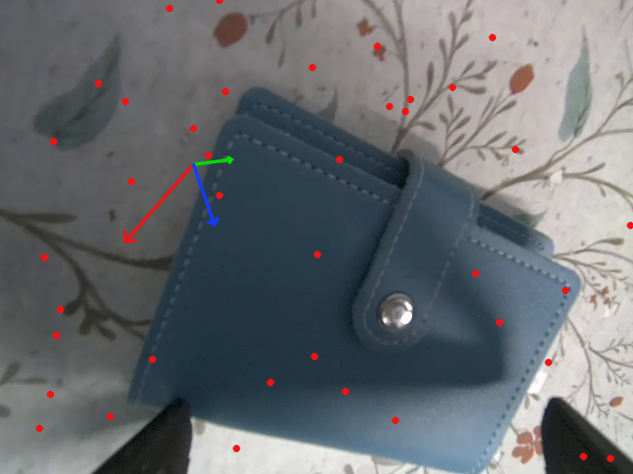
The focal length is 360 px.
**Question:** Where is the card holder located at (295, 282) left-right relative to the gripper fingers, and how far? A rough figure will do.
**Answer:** 16 millimeters to the left, roughly.

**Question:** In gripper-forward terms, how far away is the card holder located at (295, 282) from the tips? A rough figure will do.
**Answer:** 10 millimeters.

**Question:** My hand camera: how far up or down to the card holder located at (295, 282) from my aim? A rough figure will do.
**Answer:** Moving 35 millimeters up aligns it.

